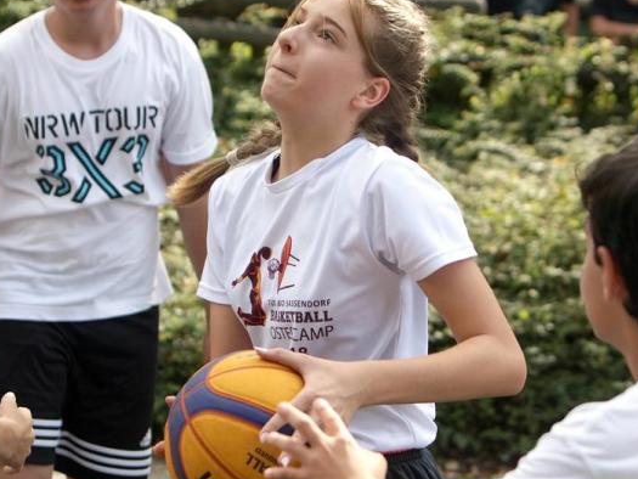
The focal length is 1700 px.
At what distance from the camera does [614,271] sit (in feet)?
9.12

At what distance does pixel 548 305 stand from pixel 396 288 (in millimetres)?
4220

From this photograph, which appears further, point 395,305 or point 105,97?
point 105,97

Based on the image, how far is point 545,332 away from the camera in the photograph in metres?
7.80

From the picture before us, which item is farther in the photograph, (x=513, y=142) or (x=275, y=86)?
(x=513, y=142)

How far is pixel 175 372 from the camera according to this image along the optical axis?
311 inches

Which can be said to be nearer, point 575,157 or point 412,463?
point 412,463

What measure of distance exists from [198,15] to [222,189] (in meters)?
7.95

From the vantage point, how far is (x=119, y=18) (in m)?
5.27

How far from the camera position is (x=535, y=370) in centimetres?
776

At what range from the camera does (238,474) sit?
3295 millimetres

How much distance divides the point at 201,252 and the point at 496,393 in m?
1.94

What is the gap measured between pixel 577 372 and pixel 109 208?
3.35m

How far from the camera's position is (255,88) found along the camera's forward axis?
432 inches

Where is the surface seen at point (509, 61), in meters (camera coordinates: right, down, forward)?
(1.21, -1.13, 10.77)

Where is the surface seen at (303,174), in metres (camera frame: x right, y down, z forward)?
(-0.04, -0.14, 3.78)

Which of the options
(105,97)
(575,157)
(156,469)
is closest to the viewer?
(105,97)

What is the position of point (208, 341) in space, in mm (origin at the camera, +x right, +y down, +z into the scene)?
(-279, 256, 4309)

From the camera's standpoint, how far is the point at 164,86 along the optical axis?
5.23 m

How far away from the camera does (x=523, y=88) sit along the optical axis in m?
10.7

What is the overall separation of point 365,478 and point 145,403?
2569 millimetres

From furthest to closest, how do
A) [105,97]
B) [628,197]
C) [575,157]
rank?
[575,157], [105,97], [628,197]

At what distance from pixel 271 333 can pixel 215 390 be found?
40 cm
